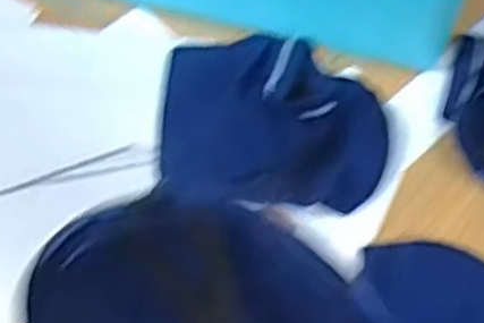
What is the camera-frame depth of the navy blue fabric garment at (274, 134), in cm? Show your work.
Opposite edges: (160, 123), (388, 125)
Actual size across the view ≈ 11.6 cm
Size in pixels = √((388 − 160)² + (125 − 123)²) = 228 px
Focal length ≈ 810 px
Depth = focal length × actual size ÷ size in pixels = 810 × 11.6 ÷ 228 = 41.2 cm
